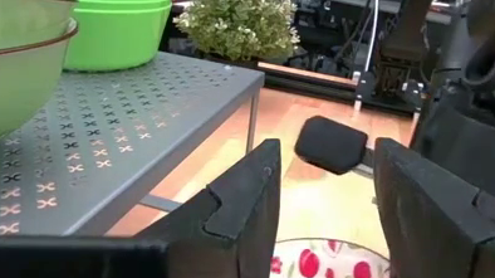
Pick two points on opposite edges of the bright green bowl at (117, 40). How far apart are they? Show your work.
True size: about 4.2 cm
Opposite edges: (116, 11), (118, 69)
Size in the image = sqrt((118 - 116)^2 + (69 - 11)^2) = 58 px
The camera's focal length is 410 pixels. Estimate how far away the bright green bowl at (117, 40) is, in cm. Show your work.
Distance = focal length * true size / size in the image = 410 * 4.2 / 58 = 29.7 cm
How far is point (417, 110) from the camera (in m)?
0.70
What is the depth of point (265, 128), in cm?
60.6
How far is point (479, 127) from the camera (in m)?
0.20
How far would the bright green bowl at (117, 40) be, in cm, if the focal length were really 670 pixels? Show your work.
Distance = focal length * true size / size in the image = 670 * 4.2 / 58 = 48.5 cm
